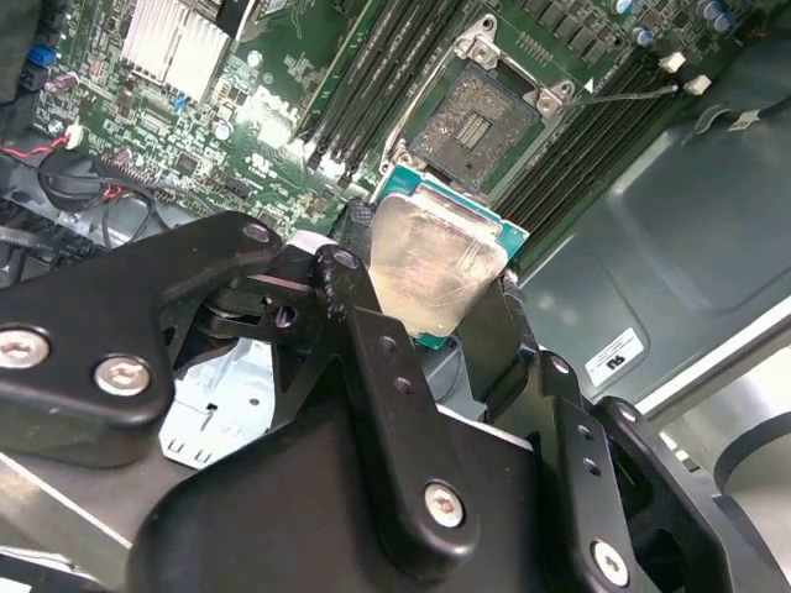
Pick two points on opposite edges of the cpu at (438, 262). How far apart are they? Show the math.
Physical size ~ 4.1 cm
Endpoints: (372, 218), (482, 292)
Size in the image = sqrt((482 - 372)**2 + (292 - 218)**2) = 133 px
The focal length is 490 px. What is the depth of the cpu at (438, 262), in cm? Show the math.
Distance from the camera = focal length * physical size / size in the image = 490 * 4.1 / 133 = 15.1 cm
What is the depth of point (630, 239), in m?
0.265
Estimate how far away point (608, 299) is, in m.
0.257
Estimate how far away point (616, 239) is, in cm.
27.5
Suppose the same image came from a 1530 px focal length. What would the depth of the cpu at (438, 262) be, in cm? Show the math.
Distance from the camera = focal length * physical size / size in the image = 1530 * 4.1 / 133 = 47.2 cm
